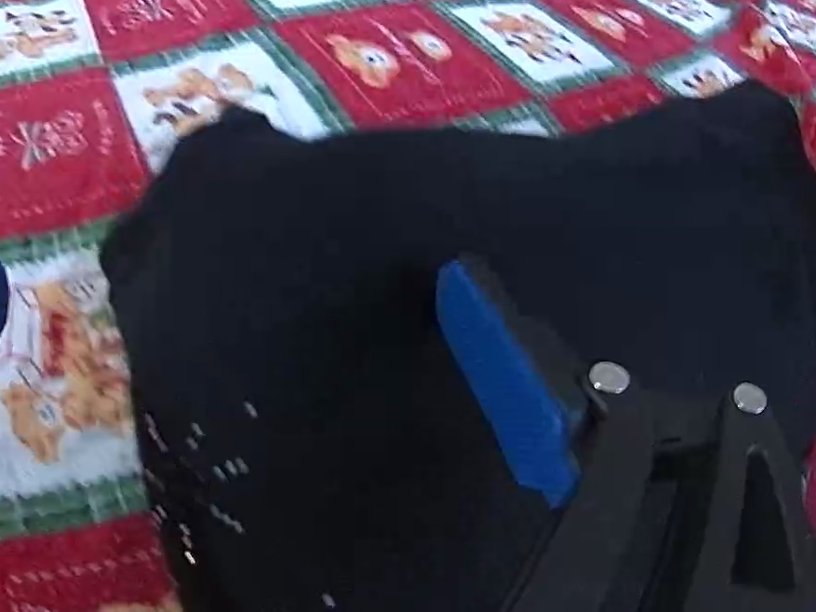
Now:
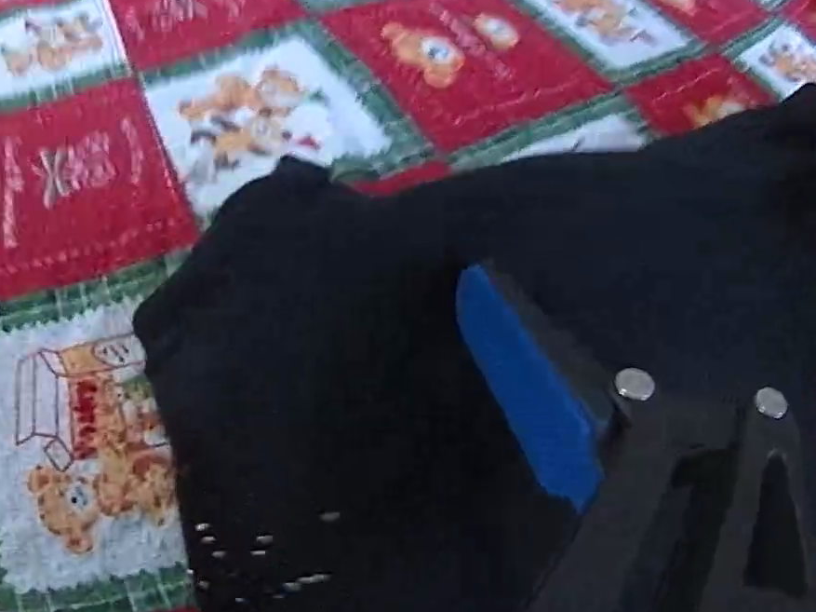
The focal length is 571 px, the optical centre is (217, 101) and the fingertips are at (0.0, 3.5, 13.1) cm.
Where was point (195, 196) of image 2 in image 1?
[157, 165]
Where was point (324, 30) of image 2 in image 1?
[276, 36]
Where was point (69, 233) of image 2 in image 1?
[44, 191]
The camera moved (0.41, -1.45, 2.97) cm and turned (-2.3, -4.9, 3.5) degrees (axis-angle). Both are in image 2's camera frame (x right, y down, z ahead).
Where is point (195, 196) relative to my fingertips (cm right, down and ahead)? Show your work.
Match in image 1: (157, 165)
Lens distortion: small
Corrected for the turn = (157, 165) rotated by (2.3, 4.9, -3.5) degrees = (209, 144)
Disparity in y = 144 − 196 = -52 px
Pixels from centre = 144 − 101 = 43 px
Depth = (focal length × move down − pixels from centre × move ahead) / disparity = (571 × (-1.45) − 43 × 2.97) / (-52) = (-827.95 − 127.71) / (-52) = -955.66 / (-52) = 18.4 cm
Right of the camera = (x − centre x) × depth / focal length = (195 − 217) × 18.4 / 571 = -0.7 cm
Down from the camera = (y − centre y) × depth / focal length = (196 − 101) × 18.4 / 571 = 3.1 cm
From the fingertips = (right, down, depth) − fingertips = (-0.7, 3.1, 18.4) − (0.0, 3.5, 13.1) = (-0.7, -0.4, 5.3) cm
Is that point where the fingertips would close? no
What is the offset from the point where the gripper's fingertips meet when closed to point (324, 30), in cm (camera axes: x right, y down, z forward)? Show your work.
Match in image 1: (276, 36)
Lens distortion: small
Corrected for the turn = (276, 36) rotated by (2.3, 4.9, -3.5) degrees = (321, 7)
Disparity in y = 7 − 30 = -23 px
Pixels from centre = 7 − 101 = -94 px
Depth = (focal length × move down − pixels from centre × move ahead) / disparity = (571 × (-1.45) − (-94) × 2.97) / (-23) = (-827.95 − (-279.18)) / (-23) = -548.77 / (-23) = 23.9 cm
Right of the camera = (x − centre x) × depth / focal length = (324 − 217) × 23.9 / 571 = 4.5 cm
Down from the camera = (y − centre y) × depth / focal length = (30 − 101) × 23.9 / 571 = -3.0 cm
From the fingertips = (right, down, depth) − fingertips = (4.5, -3.0, 23.9) − (0.0, 3.5, 13.1) = (4.5, -6.5, 10.8) cm
Is that point where the fingertips would close? no
